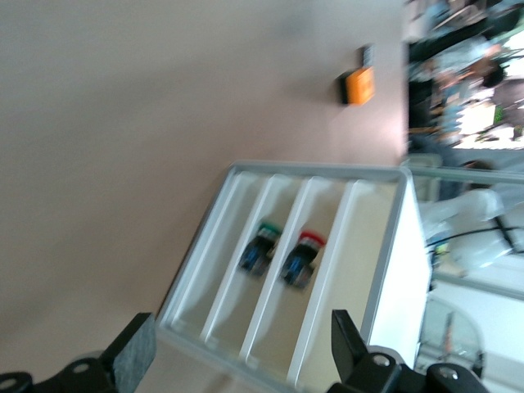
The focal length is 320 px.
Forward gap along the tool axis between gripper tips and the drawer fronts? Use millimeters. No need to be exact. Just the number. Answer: 241
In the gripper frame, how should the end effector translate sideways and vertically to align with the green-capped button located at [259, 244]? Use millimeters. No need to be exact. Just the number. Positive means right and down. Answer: 3, 26
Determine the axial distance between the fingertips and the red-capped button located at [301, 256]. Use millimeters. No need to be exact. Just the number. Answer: 261
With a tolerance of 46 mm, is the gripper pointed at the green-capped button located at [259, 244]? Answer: yes
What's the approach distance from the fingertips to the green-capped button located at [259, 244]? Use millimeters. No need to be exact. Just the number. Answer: 288
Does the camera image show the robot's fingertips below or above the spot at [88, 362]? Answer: above
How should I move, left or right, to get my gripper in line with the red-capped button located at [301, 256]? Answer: right
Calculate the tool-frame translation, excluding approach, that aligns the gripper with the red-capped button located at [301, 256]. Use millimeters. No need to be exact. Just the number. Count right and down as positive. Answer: 60, 37
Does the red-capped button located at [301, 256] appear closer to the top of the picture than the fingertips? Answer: yes
